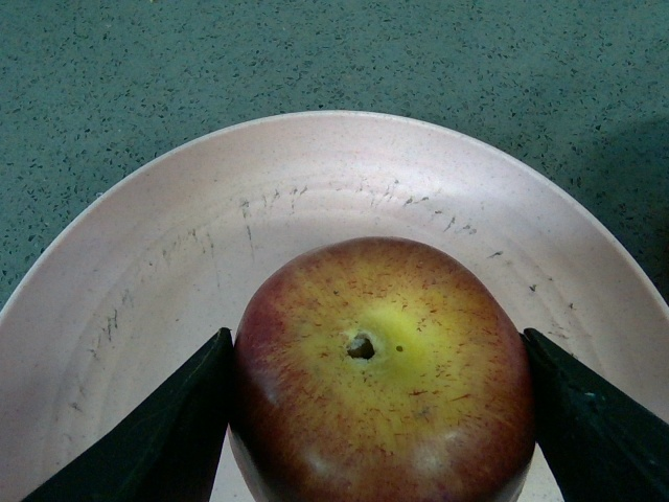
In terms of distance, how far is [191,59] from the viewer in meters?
0.22

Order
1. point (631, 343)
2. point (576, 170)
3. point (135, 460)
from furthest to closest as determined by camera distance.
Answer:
point (576, 170)
point (631, 343)
point (135, 460)

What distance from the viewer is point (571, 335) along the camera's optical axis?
14.6 cm

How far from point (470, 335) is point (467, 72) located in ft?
0.57

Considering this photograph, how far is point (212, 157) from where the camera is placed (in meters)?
0.16

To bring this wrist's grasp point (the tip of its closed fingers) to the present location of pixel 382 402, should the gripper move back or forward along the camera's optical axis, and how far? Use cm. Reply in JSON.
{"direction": "back", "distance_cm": 2.7}

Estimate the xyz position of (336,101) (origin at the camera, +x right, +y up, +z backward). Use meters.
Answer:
(0.001, 0.076, -0.204)

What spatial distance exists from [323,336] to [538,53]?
21.4 cm

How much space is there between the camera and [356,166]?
6.73 inches

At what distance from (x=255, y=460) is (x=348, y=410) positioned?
0.02m

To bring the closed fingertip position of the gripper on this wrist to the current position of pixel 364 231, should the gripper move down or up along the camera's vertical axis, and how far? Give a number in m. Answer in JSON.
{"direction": "up", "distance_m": 0.032}

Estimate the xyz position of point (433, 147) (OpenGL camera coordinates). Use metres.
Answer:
(0.039, 0.043, -0.163)

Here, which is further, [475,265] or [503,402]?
[475,265]

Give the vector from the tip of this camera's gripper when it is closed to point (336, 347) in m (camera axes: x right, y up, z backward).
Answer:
(-0.008, 0.004, 0.021)

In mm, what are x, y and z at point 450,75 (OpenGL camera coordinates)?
(59, 92, -211)

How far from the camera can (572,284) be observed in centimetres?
14.9

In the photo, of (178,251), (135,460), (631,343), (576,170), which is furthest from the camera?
(576,170)

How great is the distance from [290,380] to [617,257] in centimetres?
12.6

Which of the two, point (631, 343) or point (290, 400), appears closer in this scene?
point (290, 400)

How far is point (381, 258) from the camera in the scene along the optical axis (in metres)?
0.09

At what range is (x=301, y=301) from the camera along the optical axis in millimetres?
87

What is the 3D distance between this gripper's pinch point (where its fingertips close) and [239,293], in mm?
73

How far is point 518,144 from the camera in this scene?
0.19 m

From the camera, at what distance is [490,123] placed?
197 mm

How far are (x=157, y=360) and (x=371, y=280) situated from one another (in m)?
0.10

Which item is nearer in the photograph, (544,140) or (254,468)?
(254,468)
